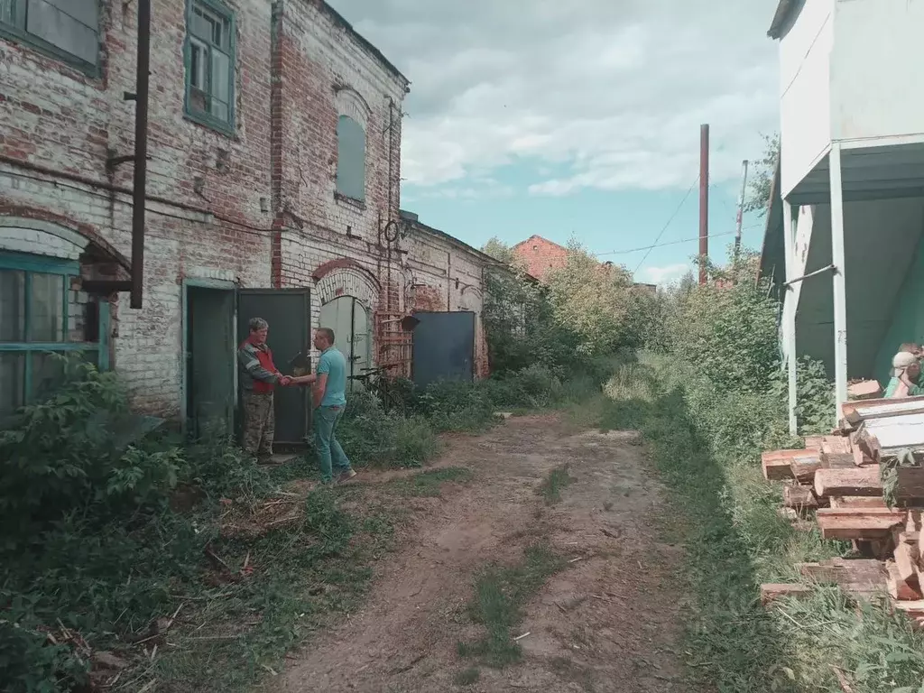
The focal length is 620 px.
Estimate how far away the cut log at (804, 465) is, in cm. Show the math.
Edges: (790, 466), (821, 466)
Real span ~ 23.6 cm
Apparent span = 821 - 790 = 31 px
Depth = focal length * real span / apparent span = 620 * 23.6 / 31 = 472.0 cm
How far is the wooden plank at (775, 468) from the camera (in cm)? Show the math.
Edges: (762, 468), (790, 468)
Real span ~ 24.4 cm
Apparent span = 790 - 762 = 28 px
Depth = focal length * real span / apparent span = 620 * 24.4 / 28 = 540.3 cm
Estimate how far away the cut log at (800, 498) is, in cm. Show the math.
Edges: (782, 496), (816, 496)
Real span ~ 25.4 cm
Apparent span = 816 - 782 = 34 px
Depth = focal length * real span / apparent span = 620 * 25.4 / 34 = 463.2 cm
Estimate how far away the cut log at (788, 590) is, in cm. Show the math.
Edges: (760, 599), (810, 588)
Real span ~ 30.1 cm
Apparent span = sqrt((810 - 760)**2 + (599 - 588)**2) = 51 px
Depth = focal length * real span / apparent span = 620 * 30.1 / 51 = 365.9 cm
